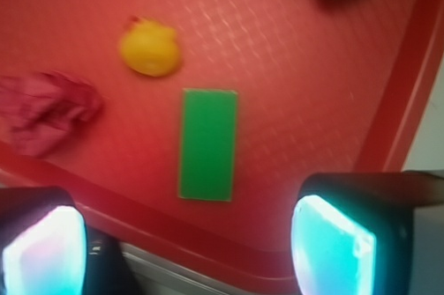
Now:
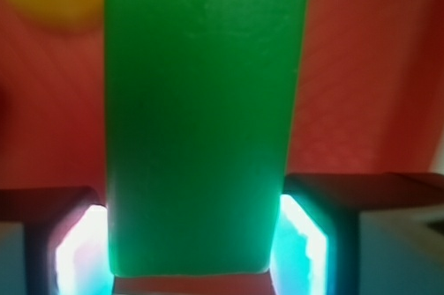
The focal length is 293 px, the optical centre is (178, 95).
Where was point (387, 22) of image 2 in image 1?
[364, 108]
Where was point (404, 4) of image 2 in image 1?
[380, 98]
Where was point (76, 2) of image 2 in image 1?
[157, 66]
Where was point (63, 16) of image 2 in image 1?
[148, 72]
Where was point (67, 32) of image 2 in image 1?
[148, 81]
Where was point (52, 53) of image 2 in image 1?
[136, 91]
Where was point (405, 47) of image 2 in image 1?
[377, 128]
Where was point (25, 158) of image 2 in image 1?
[104, 152]
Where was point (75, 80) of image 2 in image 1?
[146, 110]
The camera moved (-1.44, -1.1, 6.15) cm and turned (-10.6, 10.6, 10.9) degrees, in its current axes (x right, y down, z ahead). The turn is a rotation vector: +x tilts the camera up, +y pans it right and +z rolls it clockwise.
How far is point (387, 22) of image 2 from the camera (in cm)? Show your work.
Match in image 1: (364, 108)
Lens distortion: too large to triangulate
Depth ≈ 11.5 cm
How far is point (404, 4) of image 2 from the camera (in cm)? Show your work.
Match in image 1: (380, 98)
Lens distortion: too large to triangulate
Depth ≈ 11.4 cm
